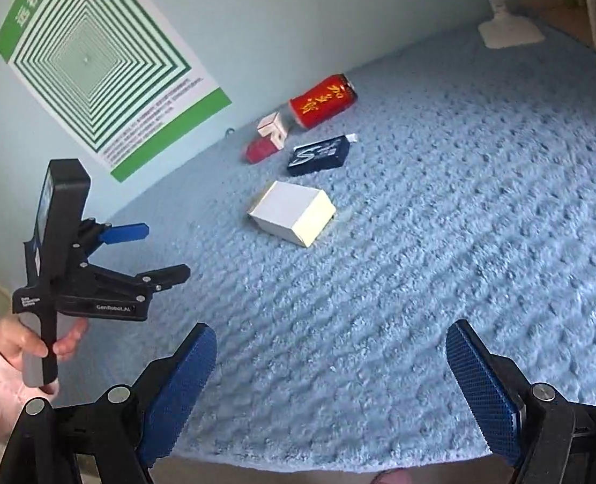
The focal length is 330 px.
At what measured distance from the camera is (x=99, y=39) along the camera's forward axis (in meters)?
0.58

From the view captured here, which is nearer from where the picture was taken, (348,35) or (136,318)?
(136,318)

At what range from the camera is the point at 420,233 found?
12.05 inches

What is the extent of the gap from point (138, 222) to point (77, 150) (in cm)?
35.7

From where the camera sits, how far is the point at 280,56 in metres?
0.64

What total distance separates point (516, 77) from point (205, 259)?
1.783 feet

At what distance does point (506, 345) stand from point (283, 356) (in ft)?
0.68

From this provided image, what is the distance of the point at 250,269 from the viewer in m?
0.42

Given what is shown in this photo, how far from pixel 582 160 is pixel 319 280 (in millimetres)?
310

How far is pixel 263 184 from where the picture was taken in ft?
1.76

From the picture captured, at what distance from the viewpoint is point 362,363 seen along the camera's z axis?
0.864 feet

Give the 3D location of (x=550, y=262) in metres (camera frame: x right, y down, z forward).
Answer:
(0.204, 0.017, 0.209)

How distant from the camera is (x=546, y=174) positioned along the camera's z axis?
0.25 m

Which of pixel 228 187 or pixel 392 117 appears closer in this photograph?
pixel 392 117

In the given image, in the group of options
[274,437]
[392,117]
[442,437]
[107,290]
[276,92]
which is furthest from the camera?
[276,92]

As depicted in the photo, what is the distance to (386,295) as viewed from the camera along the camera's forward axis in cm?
28.9

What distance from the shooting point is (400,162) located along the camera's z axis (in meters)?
0.38

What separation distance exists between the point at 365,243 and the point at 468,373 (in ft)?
0.84

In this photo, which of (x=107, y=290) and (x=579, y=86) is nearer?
(x=107, y=290)

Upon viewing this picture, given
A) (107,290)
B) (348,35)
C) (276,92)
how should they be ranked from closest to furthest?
(107,290) → (348,35) → (276,92)

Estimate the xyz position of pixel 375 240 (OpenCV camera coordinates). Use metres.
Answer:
(0.080, -0.001, 0.333)

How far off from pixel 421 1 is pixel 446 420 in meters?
0.71

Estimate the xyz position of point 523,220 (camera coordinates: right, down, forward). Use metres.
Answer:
(0.200, -0.020, 0.244)
